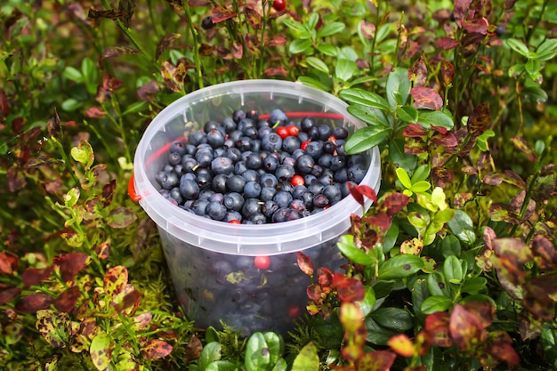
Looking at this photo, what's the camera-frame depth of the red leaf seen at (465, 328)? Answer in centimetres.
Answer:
Around 32.2 cm.
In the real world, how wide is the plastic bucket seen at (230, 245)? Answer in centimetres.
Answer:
My estimate is 13.4 cm.
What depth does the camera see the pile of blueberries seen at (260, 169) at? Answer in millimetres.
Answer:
Looks like 454 mm.
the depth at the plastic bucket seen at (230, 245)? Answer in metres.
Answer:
Approximately 0.400 m.
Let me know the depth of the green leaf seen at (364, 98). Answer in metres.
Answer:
Its depth is about 0.422 m.
